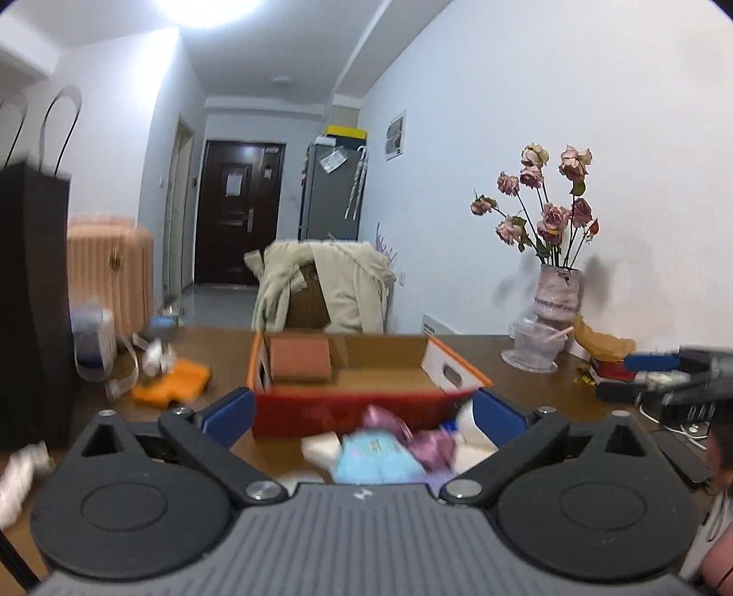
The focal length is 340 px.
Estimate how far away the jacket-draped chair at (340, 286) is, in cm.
133.7
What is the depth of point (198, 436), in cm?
7.8
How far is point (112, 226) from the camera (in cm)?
51.2
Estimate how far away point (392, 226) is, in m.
2.379
